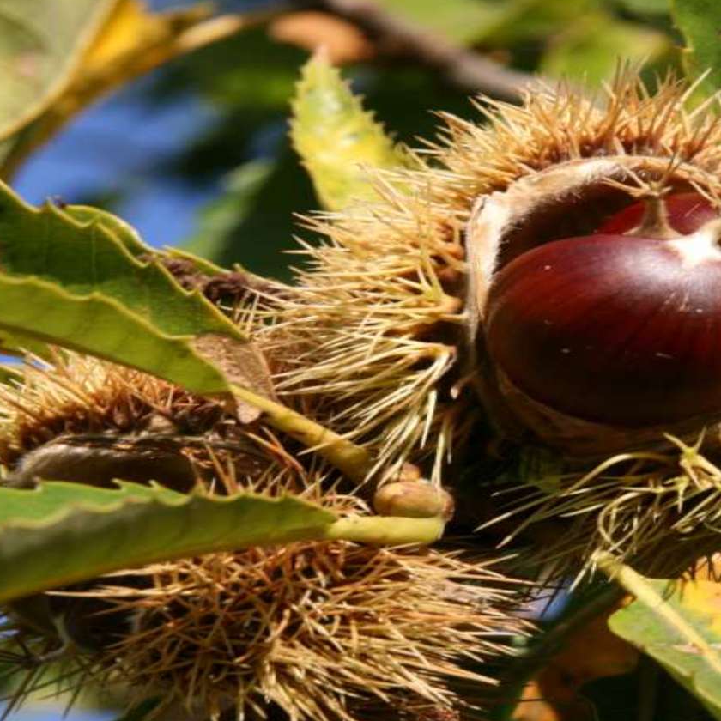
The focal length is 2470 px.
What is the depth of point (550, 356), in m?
0.24
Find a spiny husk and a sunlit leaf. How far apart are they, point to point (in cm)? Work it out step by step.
Spiny husk: pixel (696, 470), depth ≈ 23.9 cm
Sunlit leaf: pixel (340, 138), depth ≈ 29.5 cm
Gap in the image plane ≈ 5.5 cm
Depth gap = 29.5 - 23.9 = 5.6 cm
Distance = √(gap in the image plane² + depth gap²) = √(5.5² + 5.6²) = 7.8 cm
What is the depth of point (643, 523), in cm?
24.3
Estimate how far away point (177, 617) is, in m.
0.23
